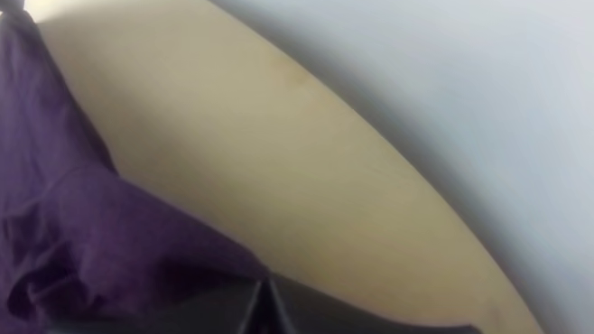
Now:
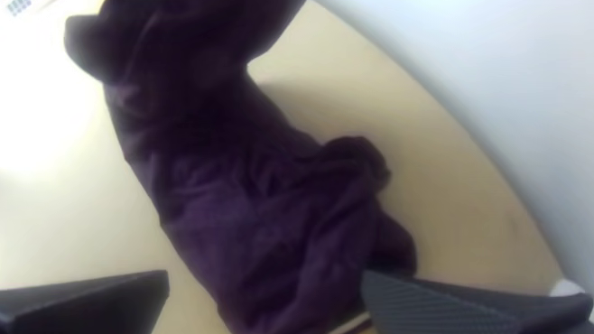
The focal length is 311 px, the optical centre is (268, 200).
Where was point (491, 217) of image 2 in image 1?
[462, 318]
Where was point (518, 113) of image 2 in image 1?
[505, 145]
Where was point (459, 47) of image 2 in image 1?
[416, 52]
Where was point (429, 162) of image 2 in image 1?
[361, 246]
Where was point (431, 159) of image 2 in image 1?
[365, 241]
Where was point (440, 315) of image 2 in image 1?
on the gripper
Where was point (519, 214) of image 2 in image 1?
[504, 300]
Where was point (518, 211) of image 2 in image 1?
[503, 297]
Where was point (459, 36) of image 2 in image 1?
[417, 36]
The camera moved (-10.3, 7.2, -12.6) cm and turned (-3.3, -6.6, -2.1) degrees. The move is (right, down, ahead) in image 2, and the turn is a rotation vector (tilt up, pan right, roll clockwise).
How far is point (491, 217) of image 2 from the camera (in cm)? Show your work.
Same point in image 1: (462, 318)
Lens distortion: too large to triangulate
Depth by eye: about 32.2 cm
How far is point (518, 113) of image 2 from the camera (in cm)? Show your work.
Same point in image 1: (505, 145)
Lens distortion: too large to triangulate
Depth by eye: about 35.0 cm
